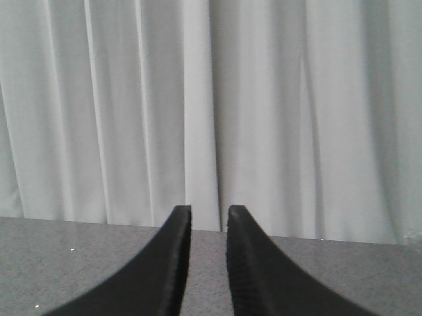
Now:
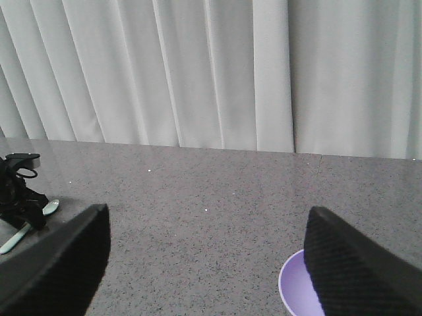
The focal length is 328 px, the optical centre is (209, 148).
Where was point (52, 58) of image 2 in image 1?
out of view
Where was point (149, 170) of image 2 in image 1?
[72, 249]
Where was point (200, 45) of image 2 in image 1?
[136, 128]
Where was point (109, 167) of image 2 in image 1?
[26, 245]
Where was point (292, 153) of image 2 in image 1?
[218, 231]
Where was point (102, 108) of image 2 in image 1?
[26, 181]
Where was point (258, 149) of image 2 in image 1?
hidden
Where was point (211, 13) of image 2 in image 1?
[149, 101]
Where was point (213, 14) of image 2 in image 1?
[151, 102]
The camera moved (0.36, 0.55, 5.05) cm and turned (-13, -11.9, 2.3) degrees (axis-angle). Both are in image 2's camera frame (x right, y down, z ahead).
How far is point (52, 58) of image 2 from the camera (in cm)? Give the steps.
Same point in image 1: out of view, so can't triangulate
Estimated depth ≈ 96.5 cm
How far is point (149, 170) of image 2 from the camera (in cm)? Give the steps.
Same point in image 1: (72, 249)
Lens distortion: small
Without the rotation = (72, 249) rotated by (13, 11.9, -2.3) degrees = (153, 171)
Parallax in x = 153 − 149 = 4 px, too small to triangulate
Estimated depth ≈ 83.1 cm
